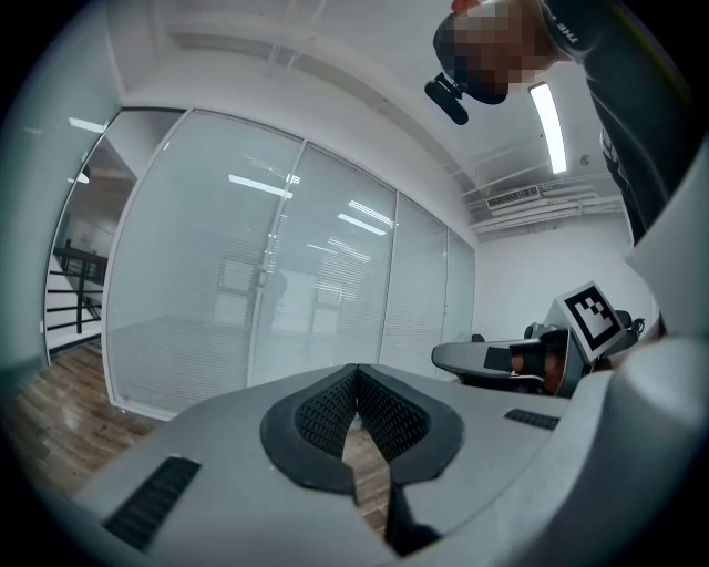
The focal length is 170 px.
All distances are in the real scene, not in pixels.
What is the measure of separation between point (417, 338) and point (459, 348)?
6.081 feet

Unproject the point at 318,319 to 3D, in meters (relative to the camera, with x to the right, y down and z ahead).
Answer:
(-0.281, 0.280, 1.229)

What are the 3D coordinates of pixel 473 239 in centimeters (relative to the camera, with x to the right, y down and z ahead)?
(231.4, -84.0, 284.7)

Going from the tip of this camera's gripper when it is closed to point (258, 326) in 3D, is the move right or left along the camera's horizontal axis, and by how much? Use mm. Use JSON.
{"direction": "left", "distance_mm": 649}

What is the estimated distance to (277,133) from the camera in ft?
3.482

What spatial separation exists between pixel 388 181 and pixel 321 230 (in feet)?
3.404

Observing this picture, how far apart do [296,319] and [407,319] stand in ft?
3.710

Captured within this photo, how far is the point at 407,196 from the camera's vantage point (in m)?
1.822

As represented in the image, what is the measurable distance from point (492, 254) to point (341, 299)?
3143mm

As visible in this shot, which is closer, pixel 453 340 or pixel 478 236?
pixel 453 340

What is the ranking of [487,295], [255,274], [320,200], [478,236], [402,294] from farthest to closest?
1. [478,236]
2. [487,295]
3. [402,294]
4. [320,200]
5. [255,274]

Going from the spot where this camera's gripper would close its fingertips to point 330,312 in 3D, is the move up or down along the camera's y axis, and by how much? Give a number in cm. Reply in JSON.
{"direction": "down", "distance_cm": 18.5}

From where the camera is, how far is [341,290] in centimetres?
134.2

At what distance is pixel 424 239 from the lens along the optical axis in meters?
1.958

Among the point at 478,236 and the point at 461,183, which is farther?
the point at 478,236

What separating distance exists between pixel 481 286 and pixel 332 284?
294.5 centimetres

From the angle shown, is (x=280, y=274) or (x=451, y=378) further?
(x=451, y=378)

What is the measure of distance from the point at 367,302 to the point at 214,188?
1.470 m

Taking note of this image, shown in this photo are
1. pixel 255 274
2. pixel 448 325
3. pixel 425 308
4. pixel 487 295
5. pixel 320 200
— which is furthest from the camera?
pixel 487 295

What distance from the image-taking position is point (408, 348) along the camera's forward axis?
171.0 centimetres

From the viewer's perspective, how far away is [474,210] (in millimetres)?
2896

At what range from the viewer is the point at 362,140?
5.033 feet

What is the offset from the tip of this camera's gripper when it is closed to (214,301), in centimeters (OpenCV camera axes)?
(-88.1, 6.7, 74.2)

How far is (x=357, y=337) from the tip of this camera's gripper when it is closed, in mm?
1353

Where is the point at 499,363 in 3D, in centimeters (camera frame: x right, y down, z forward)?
(11.7, 6.7, 10.4)

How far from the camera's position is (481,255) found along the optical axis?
2867 millimetres

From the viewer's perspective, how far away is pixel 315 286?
48.42 inches
